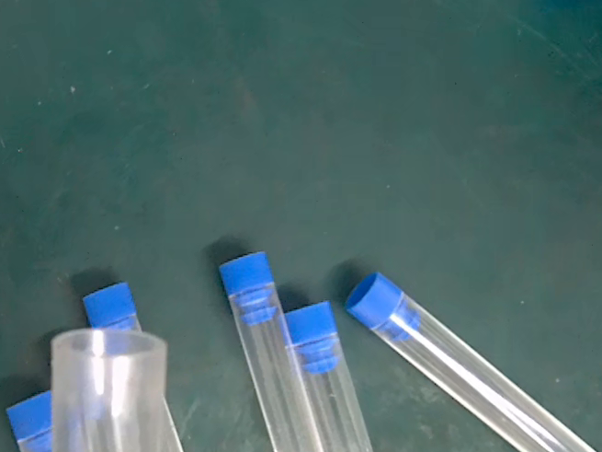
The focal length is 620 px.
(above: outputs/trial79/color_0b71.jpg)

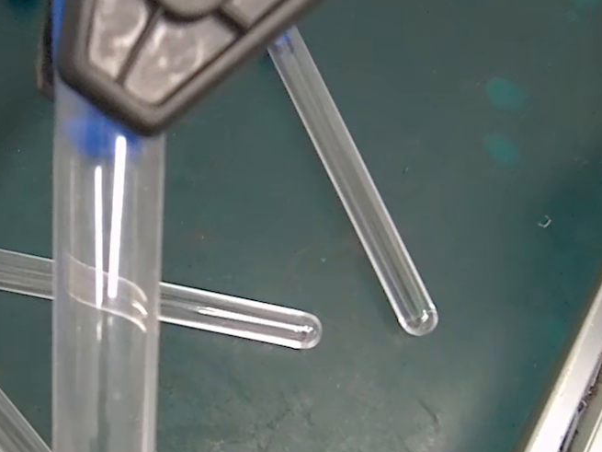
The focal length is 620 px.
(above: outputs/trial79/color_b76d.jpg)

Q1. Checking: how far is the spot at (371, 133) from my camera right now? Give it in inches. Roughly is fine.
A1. 12 inches

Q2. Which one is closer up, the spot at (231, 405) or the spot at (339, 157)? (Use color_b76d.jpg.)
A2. the spot at (231, 405)

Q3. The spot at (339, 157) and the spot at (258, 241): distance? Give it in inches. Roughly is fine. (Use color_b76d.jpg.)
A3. 2 inches

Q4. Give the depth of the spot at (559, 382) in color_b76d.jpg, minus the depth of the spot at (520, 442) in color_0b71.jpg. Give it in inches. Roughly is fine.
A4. 2 inches

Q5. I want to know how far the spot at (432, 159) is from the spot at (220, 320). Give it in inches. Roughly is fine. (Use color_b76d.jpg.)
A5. 5 inches

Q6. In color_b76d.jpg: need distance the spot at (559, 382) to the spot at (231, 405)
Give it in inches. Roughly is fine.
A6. 5 inches

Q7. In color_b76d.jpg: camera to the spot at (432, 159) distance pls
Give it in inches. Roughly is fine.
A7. 12 inches

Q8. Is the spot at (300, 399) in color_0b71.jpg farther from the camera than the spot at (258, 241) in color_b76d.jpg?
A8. no

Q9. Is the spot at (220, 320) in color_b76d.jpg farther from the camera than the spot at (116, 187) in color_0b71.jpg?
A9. yes

